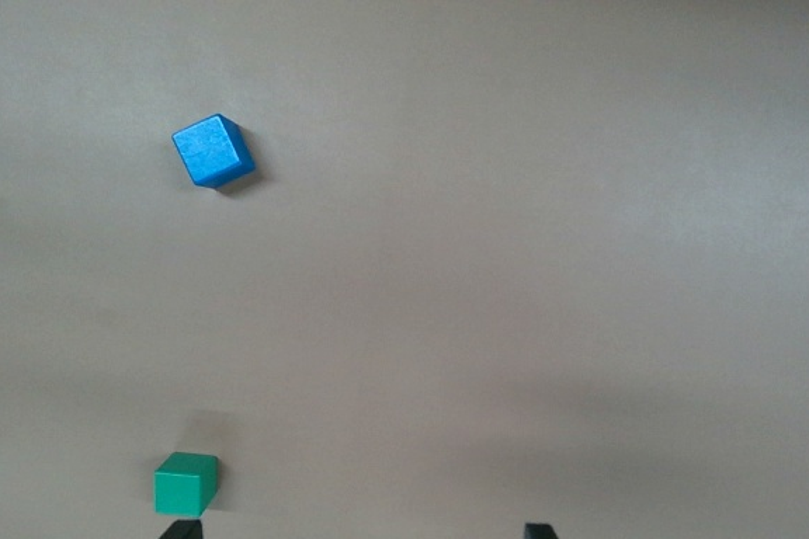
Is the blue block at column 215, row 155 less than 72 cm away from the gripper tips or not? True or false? True.
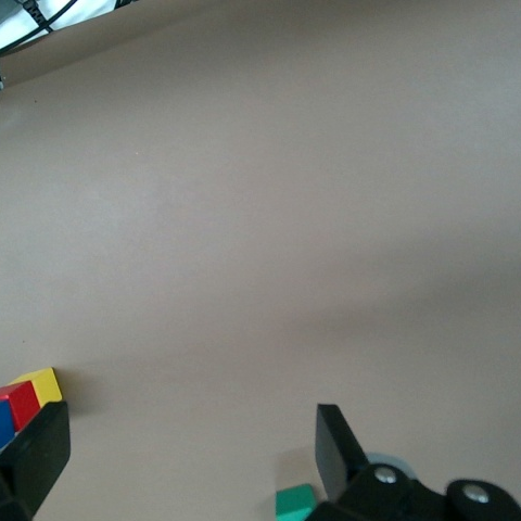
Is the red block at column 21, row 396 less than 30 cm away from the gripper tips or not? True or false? False.
